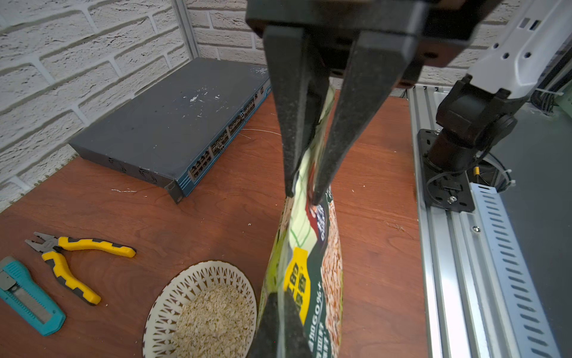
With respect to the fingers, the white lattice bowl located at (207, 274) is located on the left.
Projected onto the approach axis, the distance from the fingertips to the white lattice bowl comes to 11.6 centimetres.
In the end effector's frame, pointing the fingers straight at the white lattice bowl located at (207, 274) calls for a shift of 9.4 centimetres left and 12.0 centimetres down.
